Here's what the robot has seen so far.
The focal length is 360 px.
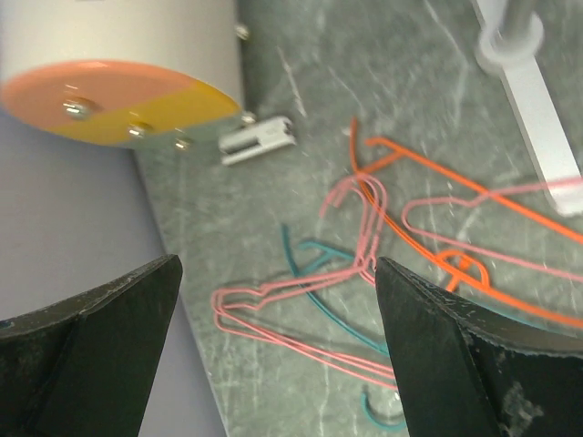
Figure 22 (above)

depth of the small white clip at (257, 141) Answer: 473 mm.
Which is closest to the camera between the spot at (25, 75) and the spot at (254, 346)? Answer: The spot at (25, 75).
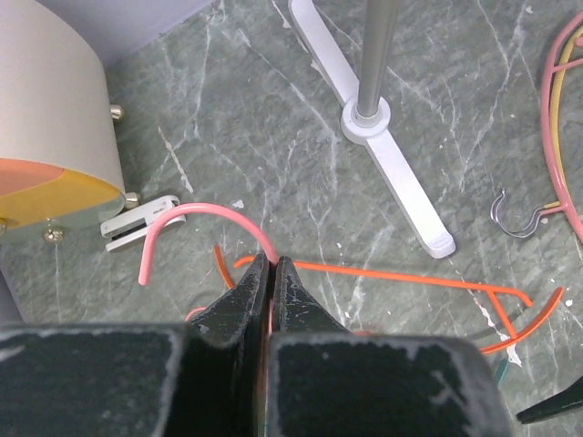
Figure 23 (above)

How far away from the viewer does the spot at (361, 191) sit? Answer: 440 mm.
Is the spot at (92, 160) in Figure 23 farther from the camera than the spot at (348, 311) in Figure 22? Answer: Nope.
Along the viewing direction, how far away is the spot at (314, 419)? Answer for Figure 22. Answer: 466 mm.
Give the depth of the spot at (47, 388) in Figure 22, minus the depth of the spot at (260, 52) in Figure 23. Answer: -406 mm.
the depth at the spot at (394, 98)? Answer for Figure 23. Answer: 450 mm.
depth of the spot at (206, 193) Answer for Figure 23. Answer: 463 mm.
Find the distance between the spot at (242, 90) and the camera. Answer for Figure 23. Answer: 475 mm.
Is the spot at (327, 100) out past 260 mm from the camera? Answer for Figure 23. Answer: Yep.
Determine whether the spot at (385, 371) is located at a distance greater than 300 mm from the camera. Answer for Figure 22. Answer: Yep.
